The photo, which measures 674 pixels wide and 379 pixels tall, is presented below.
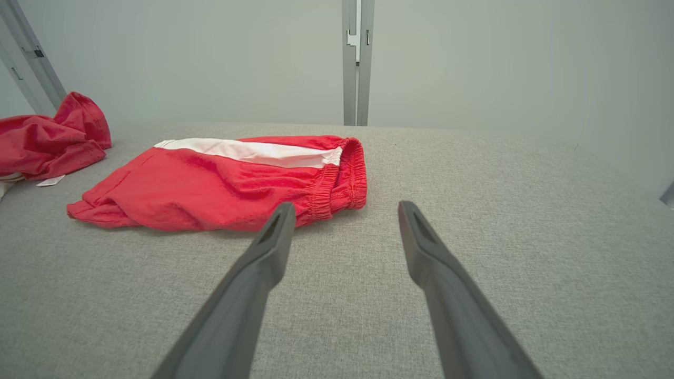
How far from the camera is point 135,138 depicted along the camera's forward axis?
0.460 m

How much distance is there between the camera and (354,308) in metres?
0.206

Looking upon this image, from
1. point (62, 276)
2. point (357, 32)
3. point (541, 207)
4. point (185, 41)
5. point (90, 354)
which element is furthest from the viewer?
point (185, 41)

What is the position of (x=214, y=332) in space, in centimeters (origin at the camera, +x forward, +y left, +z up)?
(5.8, 2.7, -3.3)

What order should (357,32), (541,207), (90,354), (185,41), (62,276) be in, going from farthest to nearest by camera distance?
(185,41)
(357,32)
(541,207)
(62,276)
(90,354)

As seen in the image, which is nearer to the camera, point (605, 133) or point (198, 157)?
point (198, 157)

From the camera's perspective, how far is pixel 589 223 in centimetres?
27.2

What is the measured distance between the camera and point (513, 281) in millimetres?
219

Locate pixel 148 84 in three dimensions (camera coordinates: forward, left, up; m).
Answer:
(0.812, 0.600, 0.335)

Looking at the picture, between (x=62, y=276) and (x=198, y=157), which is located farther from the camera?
(x=198, y=157)

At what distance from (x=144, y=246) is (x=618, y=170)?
64.4cm

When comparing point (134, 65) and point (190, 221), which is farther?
point (134, 65)

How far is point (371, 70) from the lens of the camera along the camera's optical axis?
0.722 metres

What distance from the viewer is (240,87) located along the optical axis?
0.788m

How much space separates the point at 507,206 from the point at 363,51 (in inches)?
22.64

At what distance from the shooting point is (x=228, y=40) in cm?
71.4

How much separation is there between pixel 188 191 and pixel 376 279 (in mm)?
219

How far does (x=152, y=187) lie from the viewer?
29.1 cm

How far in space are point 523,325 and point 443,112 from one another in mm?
683

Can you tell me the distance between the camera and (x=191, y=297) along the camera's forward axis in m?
0.216

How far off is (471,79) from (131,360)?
0.850 meters

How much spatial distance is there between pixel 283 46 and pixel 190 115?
1.309 feet

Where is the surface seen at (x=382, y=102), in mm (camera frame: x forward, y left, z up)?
(770, -138, 257)
